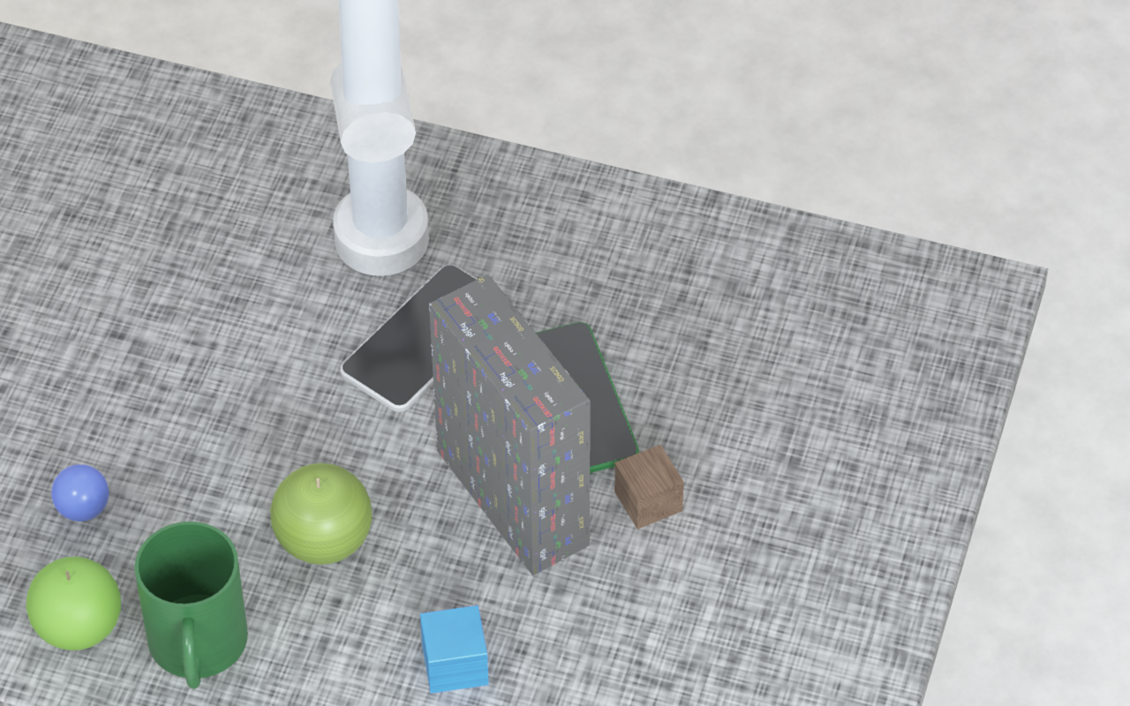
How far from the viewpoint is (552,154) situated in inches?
126.10

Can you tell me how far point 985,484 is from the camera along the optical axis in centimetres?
299.8

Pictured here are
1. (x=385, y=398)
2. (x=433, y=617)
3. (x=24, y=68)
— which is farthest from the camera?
(x=24, y=68)

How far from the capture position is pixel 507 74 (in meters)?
4.366

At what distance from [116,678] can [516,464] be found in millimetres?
369

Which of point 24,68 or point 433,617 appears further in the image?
point 24,68

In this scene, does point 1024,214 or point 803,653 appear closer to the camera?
point 803,653

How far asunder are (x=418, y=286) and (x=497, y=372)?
33.0 cm

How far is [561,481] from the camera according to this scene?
2845mm

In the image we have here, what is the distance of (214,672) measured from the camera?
112.80 inches

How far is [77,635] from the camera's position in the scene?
2.840 metres

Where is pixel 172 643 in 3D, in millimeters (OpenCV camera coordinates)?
(-312, 231, 2829)

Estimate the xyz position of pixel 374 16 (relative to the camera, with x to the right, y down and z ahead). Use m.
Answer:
(-0.154, -0.272, 2.877)

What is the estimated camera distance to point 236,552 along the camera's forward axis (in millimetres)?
2814

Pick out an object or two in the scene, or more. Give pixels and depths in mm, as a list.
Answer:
- ball (79, 492): 2926 mm
- mug (192, 600): 2907 mm

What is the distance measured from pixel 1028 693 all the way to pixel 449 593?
109.5 centimetres

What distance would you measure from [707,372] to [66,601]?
1.942 ft

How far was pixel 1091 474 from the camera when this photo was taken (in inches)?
157.36
